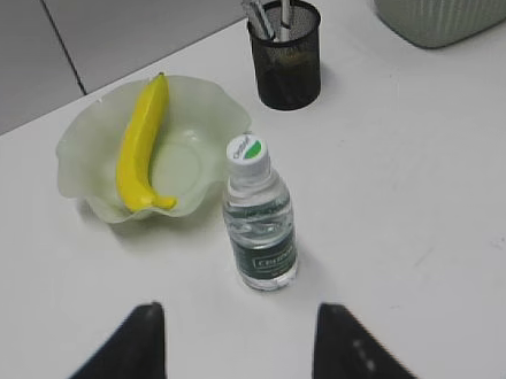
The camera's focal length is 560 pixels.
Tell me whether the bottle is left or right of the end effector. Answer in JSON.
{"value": "right"}
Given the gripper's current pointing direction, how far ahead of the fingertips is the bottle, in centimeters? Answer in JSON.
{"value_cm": 31.0}
